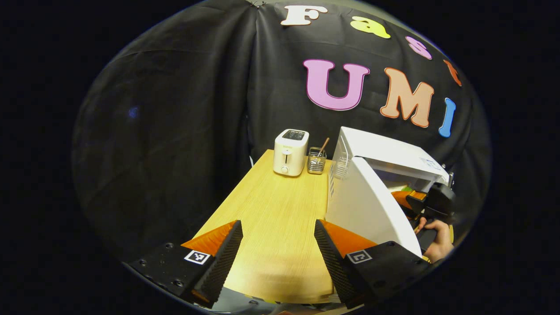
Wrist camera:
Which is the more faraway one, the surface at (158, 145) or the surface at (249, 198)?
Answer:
Ranking the surface at (158, 145) and the surface at (249, 198) by depth, the farther comes out as the surface at (249, 198).
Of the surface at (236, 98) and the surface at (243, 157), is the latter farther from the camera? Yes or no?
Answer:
Yes
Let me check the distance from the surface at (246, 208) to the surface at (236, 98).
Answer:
Taking depth into account, the surface at (246, 208) and the surface at (236, 98) are 53.5 cm apart.
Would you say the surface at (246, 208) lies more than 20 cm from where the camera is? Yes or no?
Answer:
Yes
